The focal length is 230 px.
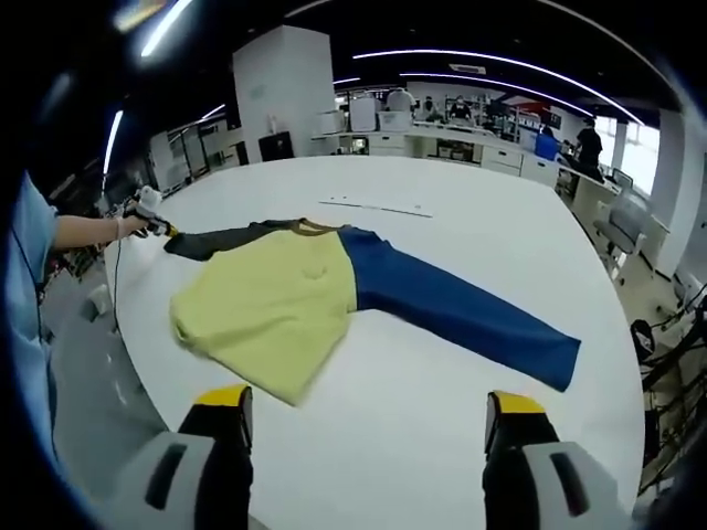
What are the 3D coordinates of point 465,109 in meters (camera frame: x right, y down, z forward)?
(2.333, -4.052, 3.962)

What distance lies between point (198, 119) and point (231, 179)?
5.271m

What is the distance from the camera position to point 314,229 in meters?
0.458

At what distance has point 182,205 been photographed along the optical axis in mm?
856

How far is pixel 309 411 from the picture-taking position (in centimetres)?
20.3

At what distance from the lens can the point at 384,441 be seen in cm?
17.7

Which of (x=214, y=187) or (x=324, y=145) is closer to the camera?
(x=214, y=187)

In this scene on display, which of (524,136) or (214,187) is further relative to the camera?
(524,136)

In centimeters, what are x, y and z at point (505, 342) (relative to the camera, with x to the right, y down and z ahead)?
(16.3, 7.0, 23.1)

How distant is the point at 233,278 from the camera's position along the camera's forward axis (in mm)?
352

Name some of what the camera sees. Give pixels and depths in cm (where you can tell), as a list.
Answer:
- white pillar [282, 94]: 208.1 cm
- chair [613, 237]
- white table [442, 254]: 37.1 cm

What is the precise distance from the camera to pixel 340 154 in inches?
114.31

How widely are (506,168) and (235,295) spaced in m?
2.359

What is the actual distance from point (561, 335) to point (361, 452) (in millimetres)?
282

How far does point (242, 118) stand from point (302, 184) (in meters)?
2.997

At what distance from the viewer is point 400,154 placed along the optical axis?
2129 millimetres

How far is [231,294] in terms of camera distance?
0.324 metres

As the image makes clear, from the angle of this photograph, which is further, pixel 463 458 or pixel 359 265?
pixel 359 265
